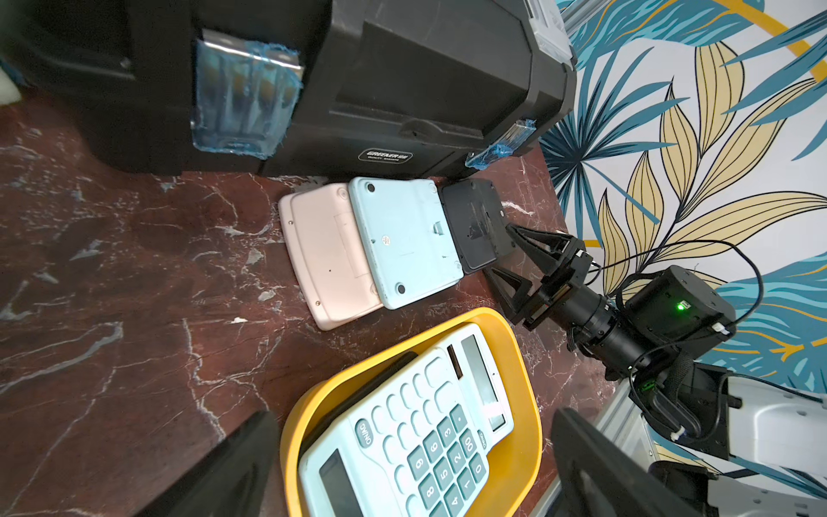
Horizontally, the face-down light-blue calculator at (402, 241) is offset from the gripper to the left.
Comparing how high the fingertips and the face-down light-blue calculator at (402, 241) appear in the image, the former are lower.
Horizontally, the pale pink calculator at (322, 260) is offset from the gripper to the left.
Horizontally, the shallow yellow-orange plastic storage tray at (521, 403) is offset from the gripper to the right.
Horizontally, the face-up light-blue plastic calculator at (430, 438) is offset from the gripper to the right.
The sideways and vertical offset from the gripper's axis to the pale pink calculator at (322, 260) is 79 millimeters to the left and 28 millimeters down.
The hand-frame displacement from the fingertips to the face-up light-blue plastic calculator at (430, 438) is 13 millimeters to the right, 133 millimeters down and 80 millimeters forward.
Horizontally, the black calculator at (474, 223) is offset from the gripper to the right.
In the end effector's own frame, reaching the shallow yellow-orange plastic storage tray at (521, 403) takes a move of 118 millimeters to the right, 186 millimeters down and 151 millimeters forward.
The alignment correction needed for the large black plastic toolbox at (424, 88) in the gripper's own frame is 9 millimeters to the right and 95 millimeters up.
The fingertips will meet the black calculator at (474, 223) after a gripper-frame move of 78 millimeters to the right, 41 millimeters down and 281 millimeters forward.
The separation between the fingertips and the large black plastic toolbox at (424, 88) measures 197 millimeters.
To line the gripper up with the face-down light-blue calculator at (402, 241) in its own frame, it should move 10 millimeters to the left and 25 millimeters down.
